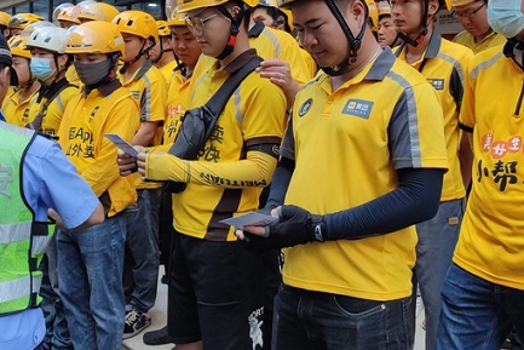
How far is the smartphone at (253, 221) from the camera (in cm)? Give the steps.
Opposite edges: (224, 224), (276, 216)
Physical size parallel to the image plane ≈ 13.0 cm
Size in the image = √((276 - 224)² + (224 - 216)²) = 53 px
Focal length ≈ 590 px
Distance from the camera = focal length · physical size / size in the image = 590 · 13.0 / 53 = 144.7 cm
